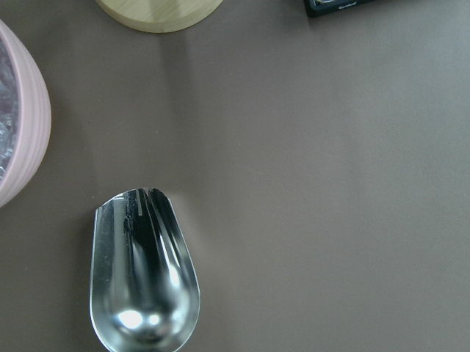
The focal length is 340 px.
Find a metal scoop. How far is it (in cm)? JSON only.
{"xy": [144, 291], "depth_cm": 30.7}
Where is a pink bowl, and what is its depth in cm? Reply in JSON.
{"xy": [33, 122], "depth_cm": 24.8}
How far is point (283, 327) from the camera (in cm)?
32.7
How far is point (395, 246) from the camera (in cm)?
32.0
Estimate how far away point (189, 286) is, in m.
0.308
